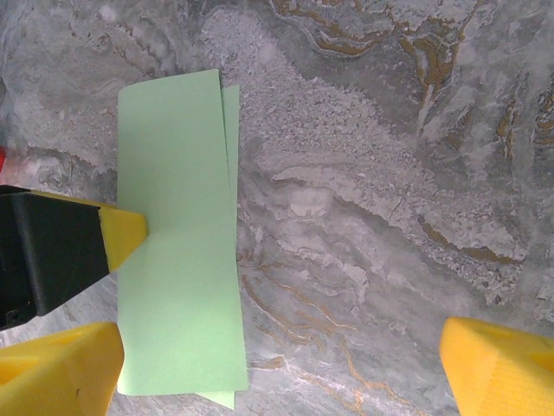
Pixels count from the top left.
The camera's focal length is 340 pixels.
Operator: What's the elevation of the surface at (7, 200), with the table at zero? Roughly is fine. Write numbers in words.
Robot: ten centimetres
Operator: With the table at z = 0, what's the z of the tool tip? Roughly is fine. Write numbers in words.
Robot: eight centimetres
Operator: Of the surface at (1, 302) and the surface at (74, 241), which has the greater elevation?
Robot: the surface at (1, 302)
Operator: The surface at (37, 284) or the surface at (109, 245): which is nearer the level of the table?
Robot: the surface at (109, 245)
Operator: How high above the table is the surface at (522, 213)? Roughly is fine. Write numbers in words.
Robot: zero centimetres
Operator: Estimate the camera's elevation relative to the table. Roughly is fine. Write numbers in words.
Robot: fifteen centimetres
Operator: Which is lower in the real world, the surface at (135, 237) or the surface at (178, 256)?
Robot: the surface at (178, 256)
